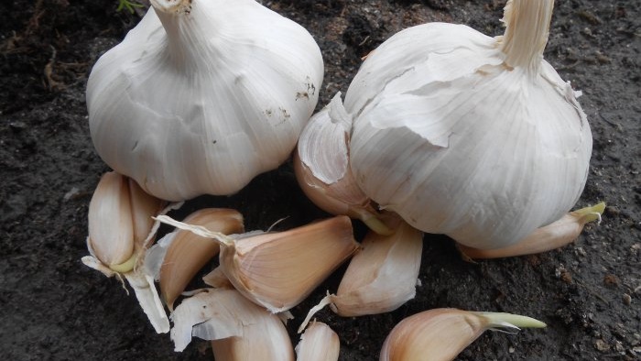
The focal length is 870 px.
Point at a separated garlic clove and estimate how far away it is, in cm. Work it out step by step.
Pixel: (282, 259)
Endpoints: (157, 219), (357, 248)
Span in the image = sqrt((357 - 157)**2 + (248 - 219)**2) = 202 px
Real span ~ 4.8 cm
Depth = focal length * real span / span in the image = 870 * 4.8 / 202 = 20.7 cm
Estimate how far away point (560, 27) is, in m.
0.28
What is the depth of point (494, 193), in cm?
19.2
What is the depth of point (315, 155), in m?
0.21
